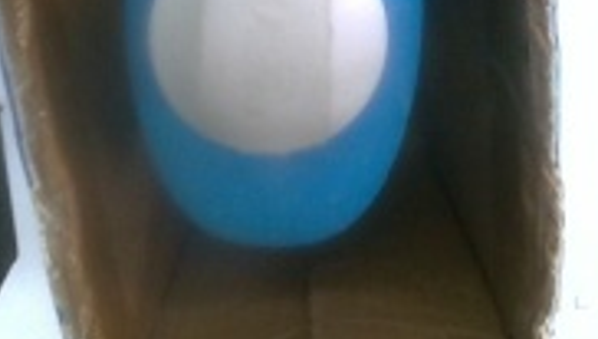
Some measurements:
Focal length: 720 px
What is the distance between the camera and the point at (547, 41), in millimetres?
124 millimetres

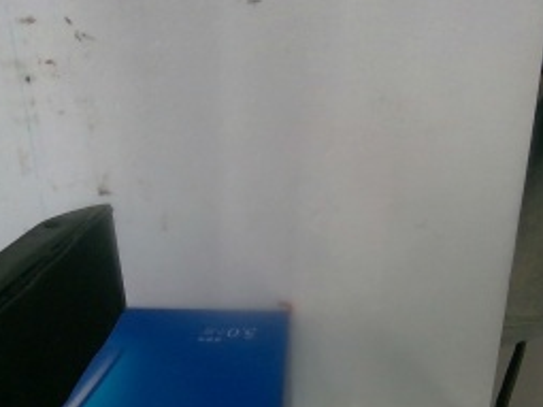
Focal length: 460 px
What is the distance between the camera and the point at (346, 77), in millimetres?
262 millimetres

